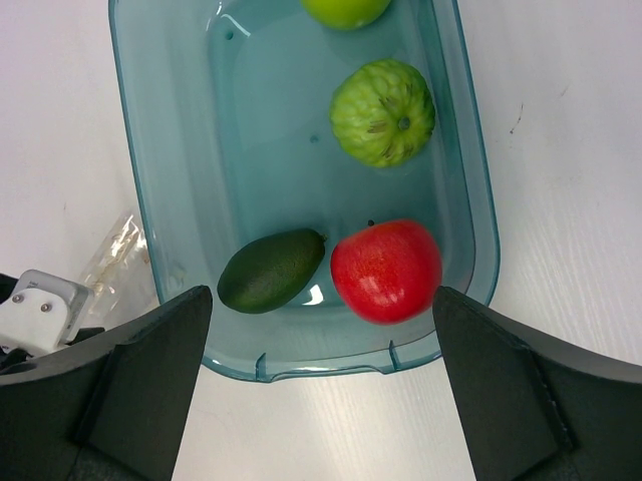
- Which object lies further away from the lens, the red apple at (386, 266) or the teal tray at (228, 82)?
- the teal tray
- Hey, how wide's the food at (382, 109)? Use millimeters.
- 72 mm
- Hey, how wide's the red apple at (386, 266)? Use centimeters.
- 7.5 cm
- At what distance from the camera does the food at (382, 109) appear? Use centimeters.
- 25.8 cm
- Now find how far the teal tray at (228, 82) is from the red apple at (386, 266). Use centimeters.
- 24.2 cm
